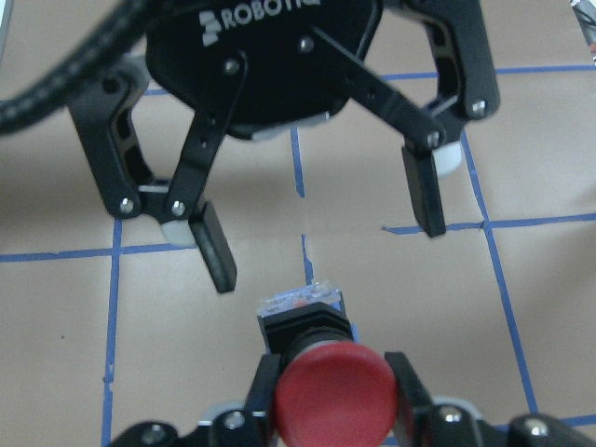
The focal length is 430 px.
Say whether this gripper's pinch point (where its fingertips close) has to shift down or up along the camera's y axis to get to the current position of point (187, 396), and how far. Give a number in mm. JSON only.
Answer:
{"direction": "down", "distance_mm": 137}

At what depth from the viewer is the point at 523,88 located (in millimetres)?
651

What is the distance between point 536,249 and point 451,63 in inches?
19.39

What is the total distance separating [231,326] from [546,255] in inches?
16.14

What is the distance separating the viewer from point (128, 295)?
1.731ft

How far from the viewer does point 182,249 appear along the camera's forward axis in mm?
549

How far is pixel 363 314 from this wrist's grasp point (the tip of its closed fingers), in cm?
37.5

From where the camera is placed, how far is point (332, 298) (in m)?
0.18

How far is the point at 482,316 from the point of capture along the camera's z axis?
0.53 meters

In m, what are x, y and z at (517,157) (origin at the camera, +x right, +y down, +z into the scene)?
(0.306, -0.092, 0.609)

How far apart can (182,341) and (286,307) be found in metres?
0.37

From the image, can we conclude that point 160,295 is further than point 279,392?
Yes

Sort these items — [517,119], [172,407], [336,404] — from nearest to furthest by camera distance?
[336,404] → [172,407] → [517,119]

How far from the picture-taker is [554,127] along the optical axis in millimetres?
628

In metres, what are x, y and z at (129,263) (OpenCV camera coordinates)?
(-0.213, 0.049, 0.542)

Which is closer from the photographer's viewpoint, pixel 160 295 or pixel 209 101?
pixel 209 101

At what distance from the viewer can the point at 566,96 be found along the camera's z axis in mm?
648

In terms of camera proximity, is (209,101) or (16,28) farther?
(16,28)

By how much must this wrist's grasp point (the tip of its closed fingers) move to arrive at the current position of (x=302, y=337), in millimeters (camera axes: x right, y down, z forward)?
(-11, -15, 1)

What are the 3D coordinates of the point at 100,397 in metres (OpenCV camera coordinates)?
(-0.225, 0.196, 0.486)

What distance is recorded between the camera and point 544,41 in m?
0.68

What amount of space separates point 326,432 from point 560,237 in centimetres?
55.4

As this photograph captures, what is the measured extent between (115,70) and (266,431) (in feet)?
0.40

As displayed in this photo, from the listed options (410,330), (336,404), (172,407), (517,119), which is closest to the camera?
(336,404)

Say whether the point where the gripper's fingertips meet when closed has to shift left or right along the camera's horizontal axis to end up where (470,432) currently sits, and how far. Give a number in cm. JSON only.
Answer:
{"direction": "right", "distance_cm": 3.0}

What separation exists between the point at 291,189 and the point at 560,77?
1.489 feet

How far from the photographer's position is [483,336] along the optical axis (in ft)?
1.71
